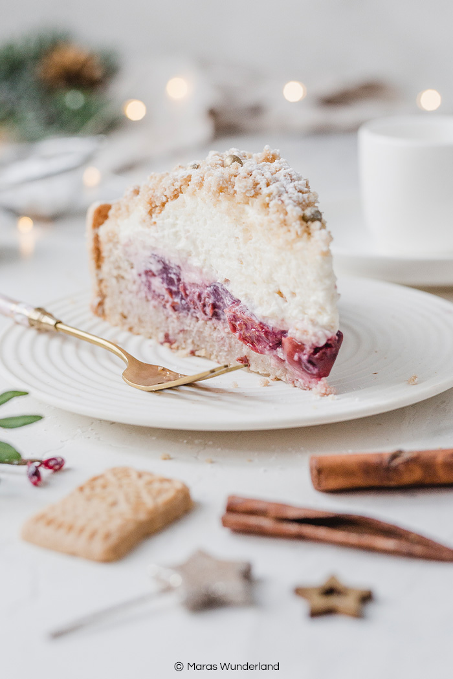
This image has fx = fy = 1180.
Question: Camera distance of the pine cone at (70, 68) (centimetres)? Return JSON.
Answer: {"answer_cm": 99.0}

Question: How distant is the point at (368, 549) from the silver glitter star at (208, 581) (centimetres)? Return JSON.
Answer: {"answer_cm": 5.6}

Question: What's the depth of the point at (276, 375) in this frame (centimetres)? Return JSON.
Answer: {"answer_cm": 49.8}

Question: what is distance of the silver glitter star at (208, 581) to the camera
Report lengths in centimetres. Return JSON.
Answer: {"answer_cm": 37.0}

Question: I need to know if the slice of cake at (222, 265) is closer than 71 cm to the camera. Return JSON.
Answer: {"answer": true}

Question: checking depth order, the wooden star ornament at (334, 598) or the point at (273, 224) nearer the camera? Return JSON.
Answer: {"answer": "wooden star ornament at (334, 598)"}

